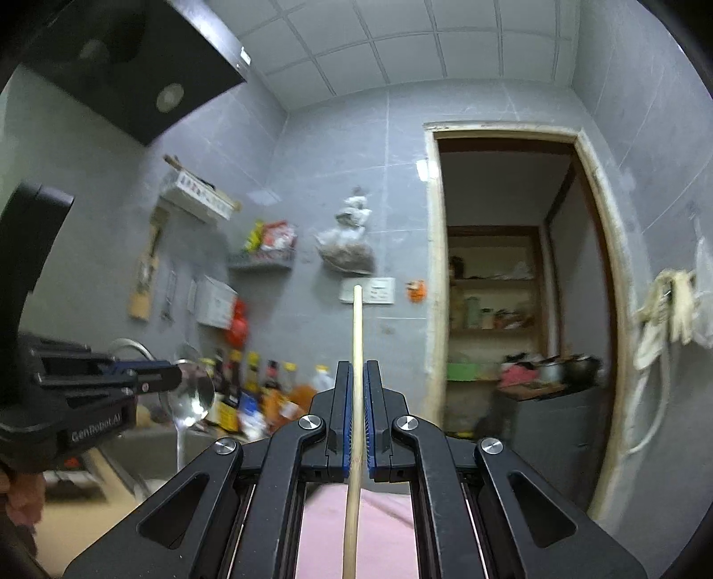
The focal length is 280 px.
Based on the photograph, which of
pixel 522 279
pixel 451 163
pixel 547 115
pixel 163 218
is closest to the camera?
pixel 163 218

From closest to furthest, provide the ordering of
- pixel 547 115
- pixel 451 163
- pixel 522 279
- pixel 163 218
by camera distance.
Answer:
pixel 163 218
pixel 547 115
pixel 451 163
pixel 522 279

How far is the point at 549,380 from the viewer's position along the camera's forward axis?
1.116 metres

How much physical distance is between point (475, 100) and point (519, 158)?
0.747 metres

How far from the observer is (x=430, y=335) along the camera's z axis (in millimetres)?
802

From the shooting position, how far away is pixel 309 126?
1.206 m

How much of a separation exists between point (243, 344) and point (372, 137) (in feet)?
3.350

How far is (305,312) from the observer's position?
953 millimetres

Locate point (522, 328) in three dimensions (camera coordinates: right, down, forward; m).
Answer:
(1.279, 0.233, 1.797)

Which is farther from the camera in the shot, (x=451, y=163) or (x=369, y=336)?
(x=451, y=163)

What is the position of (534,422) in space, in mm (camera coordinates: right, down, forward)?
(765, 530, 883)

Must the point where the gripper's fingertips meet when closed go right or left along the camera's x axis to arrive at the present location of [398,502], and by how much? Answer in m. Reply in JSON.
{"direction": "right", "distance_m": 0.080}

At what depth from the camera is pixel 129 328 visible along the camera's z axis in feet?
1.956

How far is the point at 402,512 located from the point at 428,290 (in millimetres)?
632

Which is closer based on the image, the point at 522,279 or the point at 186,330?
the point at 186,330

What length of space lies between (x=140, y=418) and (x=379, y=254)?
0.910 m

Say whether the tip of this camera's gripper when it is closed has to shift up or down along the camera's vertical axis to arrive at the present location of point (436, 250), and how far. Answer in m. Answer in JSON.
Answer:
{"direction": "up", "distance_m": 0.189}

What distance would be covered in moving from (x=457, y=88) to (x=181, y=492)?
1491 mm

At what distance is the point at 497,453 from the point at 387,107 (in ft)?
4.548

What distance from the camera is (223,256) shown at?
0.977m

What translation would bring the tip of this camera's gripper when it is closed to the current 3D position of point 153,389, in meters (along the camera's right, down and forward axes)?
(-0.127, 0.022, 0.002)

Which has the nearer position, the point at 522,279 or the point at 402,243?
the point at 402,243

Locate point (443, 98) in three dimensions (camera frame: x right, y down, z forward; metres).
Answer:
(0.414, -0.919, 0.975)

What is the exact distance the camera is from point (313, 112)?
1.230 m

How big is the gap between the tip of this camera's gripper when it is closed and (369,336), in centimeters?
73.5

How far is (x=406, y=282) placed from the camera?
2.815 feet

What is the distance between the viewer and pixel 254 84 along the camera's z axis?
1.004 metres
